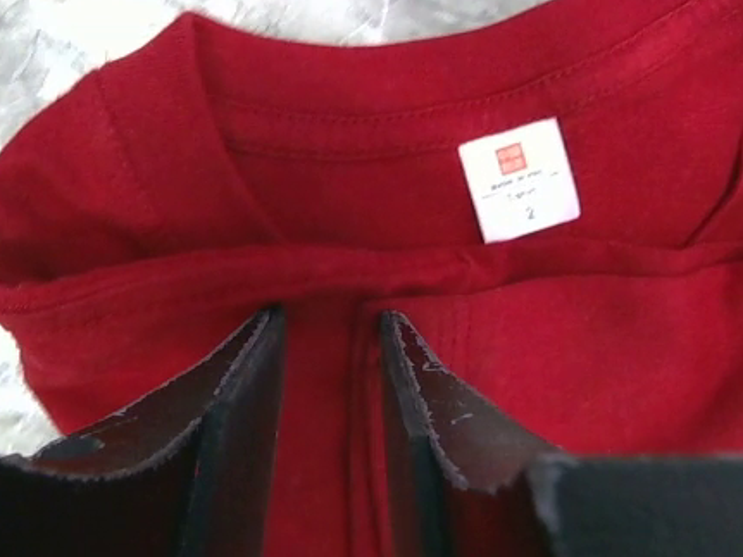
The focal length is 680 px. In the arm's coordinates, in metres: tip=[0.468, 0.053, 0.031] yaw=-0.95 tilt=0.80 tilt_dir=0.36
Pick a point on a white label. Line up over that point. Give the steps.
White label: pixel (516, 169)
Where the gripper would land: (322, 315)
Error right in the image ≈ 0.049 m
Error up in the image ≈ 0.034 m
Image right, in the arm's axes = (cos(yaw), sin(yaw)) = (cos(-0.95), sin(-0.95)) = (0.582, -0.813)
Image up, in the arm's axes = (-sin(yaw), cos(yaw)) = (0.813, 0.582)
Move = error right × image right + error up × image up = 0.049 × (0.582, -0.813) + 0.034 × (0.813, 0.582) = (0.056, -0.020) m
New position = tip + move = (0.468, 0.053) + (0.056, -0.020) = (0.524, 0.033) m
Length of the move = √(0.056² + (-0.020)²) = 0.059 m
Lined up to begin with (within 0.02 m)? 0.059 ≥ 0.02, so no
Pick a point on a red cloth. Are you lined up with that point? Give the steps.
Red cloth: pixel (228, 171)
Where the gripper would land: (322, 315)
Error right in the image ≈ -0.021 m
Error up in the image ≈ 0.033 m
Image right, in the arm's axes = (cos(yaw), sin(yaw)) = (cos(-0.95), sin(-0.95)) = (0.582, -0.813)
Image up, in the arm's axes = (-sin(yaw), cos(yaw)) = (0.813, 0.582)
Move = error right × image right + error up × image up = -0.021 × (0.582, -0.813) + 0.033 × (0.813, 0.582) = (0.015, 0.036) m
New position = tip + move = (0.468, 0.053) + (0.015, 0.036) = (0.483, 0.089) m
Length of the move = √(0.015² + 0.036²) = 0.039 m
Lined up (within 0.02 m)? 0.039 ≥ 0.02, so no
